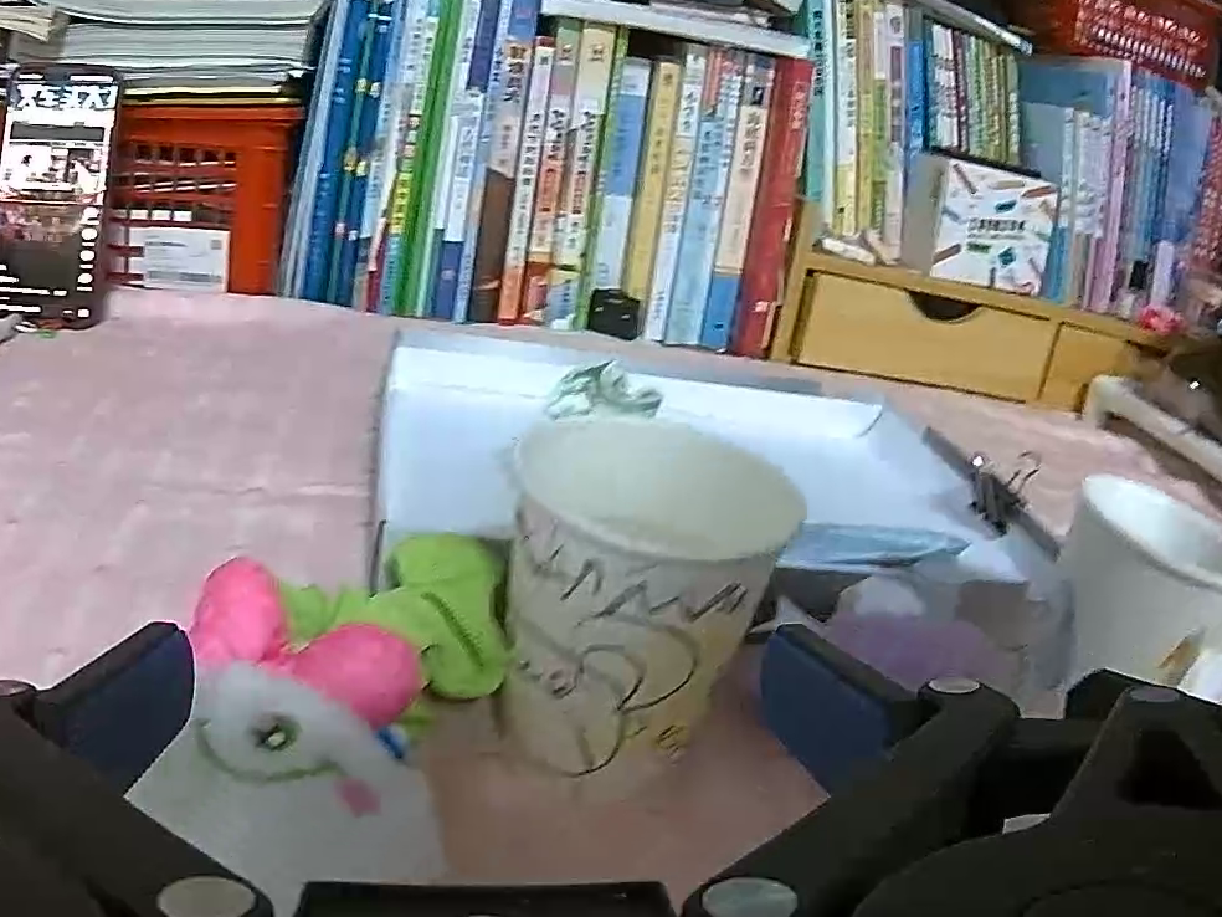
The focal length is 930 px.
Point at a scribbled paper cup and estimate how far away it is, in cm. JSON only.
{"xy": [645, 631], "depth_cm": 20.5}
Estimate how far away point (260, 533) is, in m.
0.340
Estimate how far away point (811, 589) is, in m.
0.298
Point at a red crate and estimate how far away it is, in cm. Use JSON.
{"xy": [1079, 3], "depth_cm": 63.6}
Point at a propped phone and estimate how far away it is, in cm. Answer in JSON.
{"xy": [51, 199], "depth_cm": 51.6}
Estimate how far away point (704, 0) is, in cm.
61.0
